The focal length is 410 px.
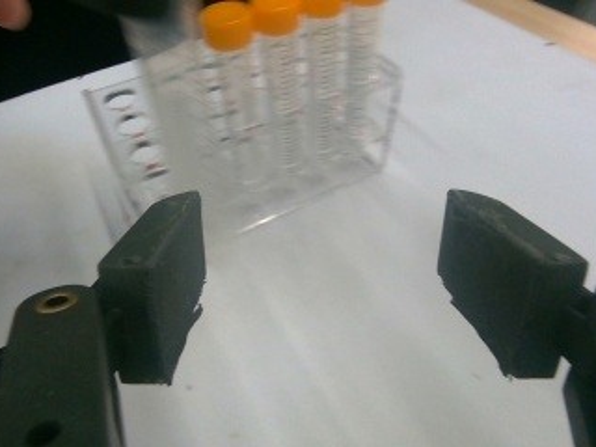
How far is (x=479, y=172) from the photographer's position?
267 mm

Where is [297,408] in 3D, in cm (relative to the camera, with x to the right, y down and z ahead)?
(0.0, 8.3, 18.0)

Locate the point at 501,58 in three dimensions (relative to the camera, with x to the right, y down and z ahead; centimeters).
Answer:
(17.7, -14.3, 35.1)

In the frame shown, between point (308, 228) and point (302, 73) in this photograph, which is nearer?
point (302, 73)

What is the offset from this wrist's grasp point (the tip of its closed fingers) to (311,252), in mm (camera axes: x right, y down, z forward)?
(0, 10, 119)

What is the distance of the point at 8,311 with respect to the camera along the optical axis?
0.697 feet

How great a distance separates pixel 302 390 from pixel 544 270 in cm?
13.8

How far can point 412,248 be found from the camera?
9.11 inches

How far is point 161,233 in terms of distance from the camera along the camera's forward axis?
0.266 ft

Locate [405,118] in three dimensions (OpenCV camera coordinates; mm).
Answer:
(80, -79, 305)

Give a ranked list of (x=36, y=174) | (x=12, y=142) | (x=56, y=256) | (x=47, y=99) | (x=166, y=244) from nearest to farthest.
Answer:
(x=166, y=244)
(x=56, y=256)
(x=36, y=174)
(x=12, y=142)
(x=47, y=99)

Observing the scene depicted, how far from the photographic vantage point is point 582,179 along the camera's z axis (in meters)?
0.260

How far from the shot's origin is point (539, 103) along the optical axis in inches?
12.23

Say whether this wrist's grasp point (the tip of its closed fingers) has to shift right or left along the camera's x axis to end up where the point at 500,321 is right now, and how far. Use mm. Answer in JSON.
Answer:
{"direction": "right", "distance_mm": 33}

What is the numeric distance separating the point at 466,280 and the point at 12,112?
0.367 meters

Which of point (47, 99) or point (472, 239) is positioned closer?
point (472, 239)

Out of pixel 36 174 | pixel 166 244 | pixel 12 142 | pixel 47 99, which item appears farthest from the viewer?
pixel 47 99

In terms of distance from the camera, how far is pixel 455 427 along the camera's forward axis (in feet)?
0.569

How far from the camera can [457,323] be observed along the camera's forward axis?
203 millimetres

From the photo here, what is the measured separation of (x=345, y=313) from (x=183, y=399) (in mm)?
87

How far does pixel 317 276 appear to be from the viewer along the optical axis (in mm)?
222

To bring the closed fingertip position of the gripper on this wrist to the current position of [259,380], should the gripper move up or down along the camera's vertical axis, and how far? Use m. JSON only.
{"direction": "down", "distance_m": 0.067}

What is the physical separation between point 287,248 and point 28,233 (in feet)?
0.524

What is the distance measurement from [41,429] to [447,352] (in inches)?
7.14

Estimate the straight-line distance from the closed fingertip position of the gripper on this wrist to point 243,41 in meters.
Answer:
0.098

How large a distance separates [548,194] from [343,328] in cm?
15.9

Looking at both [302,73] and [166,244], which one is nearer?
[166,244]
